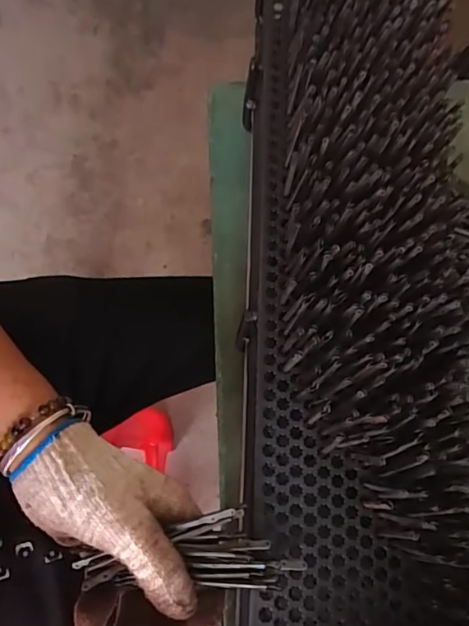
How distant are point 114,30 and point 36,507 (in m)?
1.38

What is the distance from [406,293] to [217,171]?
233mm

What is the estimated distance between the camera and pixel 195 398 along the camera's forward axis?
996 millimetres

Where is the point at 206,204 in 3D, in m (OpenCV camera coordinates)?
(-0.065, -0.238, 1.128)

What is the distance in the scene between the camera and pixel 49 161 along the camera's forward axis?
120.0 cm

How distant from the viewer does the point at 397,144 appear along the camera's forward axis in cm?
33.9

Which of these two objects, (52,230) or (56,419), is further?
(52,230)

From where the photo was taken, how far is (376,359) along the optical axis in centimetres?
28.4

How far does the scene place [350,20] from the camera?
14.68 inches

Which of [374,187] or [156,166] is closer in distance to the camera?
[374,187]

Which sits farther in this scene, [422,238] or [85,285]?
[85,285]

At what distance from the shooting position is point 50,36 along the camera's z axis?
1355mm

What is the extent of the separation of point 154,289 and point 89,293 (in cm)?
6.7

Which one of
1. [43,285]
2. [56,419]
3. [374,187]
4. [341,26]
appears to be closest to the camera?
[56,419]

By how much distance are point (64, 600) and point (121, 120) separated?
3.769 feet

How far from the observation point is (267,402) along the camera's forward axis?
30.3 cm

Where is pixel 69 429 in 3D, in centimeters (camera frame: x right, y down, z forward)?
(-9.2, 6.5, 25.8)

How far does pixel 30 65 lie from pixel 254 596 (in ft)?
4.73

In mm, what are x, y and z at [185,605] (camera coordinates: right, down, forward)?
(-26, 156, 239)

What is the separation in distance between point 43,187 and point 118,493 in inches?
43.42

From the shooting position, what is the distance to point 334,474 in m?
0.29

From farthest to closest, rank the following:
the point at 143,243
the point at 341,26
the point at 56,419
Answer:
the point at 143,243, the point at 341,26, the point at 56,419

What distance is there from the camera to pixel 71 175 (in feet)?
3.91
